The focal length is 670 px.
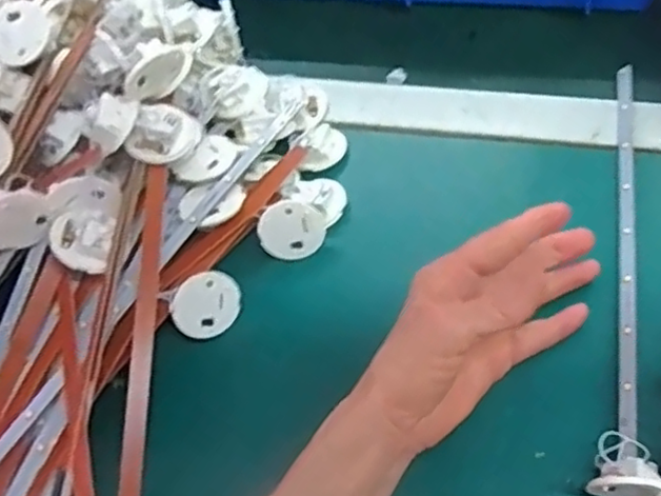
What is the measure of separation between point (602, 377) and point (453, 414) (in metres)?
0.088

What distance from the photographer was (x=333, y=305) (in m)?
0.451

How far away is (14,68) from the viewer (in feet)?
1.505

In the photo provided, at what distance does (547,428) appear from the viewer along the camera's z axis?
0.340 meters

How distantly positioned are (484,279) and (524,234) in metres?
0.033

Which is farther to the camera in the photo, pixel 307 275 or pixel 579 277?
pixel 307 275

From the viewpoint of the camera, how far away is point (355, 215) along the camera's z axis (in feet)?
1.516

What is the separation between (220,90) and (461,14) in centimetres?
19.2

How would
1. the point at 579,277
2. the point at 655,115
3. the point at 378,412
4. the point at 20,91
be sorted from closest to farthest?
the point at 378,412 < the point at 579,277 < the point at 655,115 < the point at 20,91

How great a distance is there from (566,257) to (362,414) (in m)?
0.147

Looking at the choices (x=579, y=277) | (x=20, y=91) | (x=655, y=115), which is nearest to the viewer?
(x=579, y=277)

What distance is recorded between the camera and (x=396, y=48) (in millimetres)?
553

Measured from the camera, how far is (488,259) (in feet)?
1.121

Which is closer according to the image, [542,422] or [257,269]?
[542,422]

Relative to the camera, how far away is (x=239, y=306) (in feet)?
1.424

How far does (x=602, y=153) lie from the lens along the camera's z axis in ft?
1.359

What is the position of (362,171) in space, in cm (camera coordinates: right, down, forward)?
(2.5, -5.3, 47.3)

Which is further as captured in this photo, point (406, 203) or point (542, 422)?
point (406, 203)

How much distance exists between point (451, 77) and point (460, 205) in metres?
0.136

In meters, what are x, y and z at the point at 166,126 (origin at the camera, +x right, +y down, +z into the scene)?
(-0.088, -0.069, 0.425)

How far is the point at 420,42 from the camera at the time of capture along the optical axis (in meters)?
0.540

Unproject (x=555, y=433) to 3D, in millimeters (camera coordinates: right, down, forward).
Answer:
(120, 99, 338)

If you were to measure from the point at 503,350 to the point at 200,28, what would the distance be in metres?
0.280
